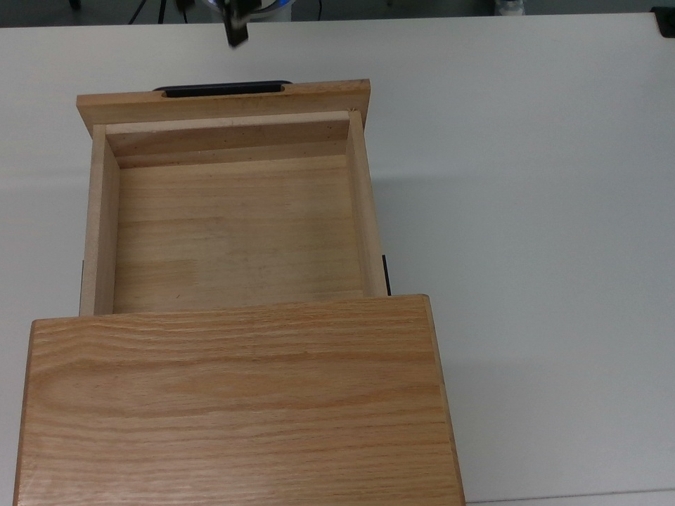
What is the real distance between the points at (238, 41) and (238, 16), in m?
0.044
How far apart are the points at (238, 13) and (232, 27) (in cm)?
3.7
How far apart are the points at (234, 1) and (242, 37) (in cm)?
5.8
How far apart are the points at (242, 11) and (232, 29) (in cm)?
3.7
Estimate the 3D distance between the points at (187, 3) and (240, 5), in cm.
11.7
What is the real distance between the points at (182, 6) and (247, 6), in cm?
11.9
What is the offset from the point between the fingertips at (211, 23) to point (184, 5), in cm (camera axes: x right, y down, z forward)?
-3.1, -2.3, 1.2
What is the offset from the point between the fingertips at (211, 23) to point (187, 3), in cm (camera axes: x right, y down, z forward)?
-2.8, -2.6, 1.3
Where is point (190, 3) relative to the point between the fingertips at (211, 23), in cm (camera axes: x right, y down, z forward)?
-2.5, -2.8, 1.6
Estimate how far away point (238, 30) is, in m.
0.610
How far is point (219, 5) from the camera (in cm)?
58.8
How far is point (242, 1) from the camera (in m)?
0.581
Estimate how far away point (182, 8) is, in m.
0.664
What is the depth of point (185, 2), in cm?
66.2
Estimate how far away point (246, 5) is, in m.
0.577
